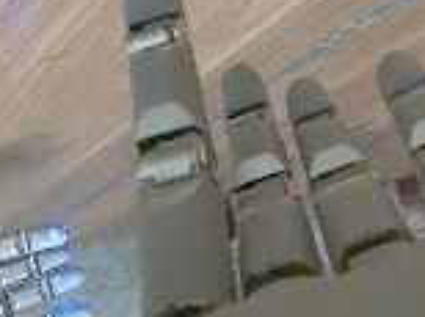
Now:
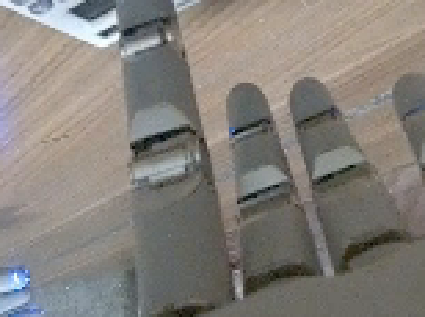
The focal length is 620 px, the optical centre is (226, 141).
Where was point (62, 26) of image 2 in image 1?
out of view
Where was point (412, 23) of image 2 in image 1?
out of view
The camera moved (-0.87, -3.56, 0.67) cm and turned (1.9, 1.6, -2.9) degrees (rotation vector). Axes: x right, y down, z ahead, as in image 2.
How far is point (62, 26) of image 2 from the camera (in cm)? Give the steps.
In image 1: out of view, so can't triangulate
Depth by eye ≈ 20.1 cm
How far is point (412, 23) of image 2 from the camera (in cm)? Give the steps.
In image 1: out of view, so can't triangulate
Depth by eye ≈ 28.6 cm
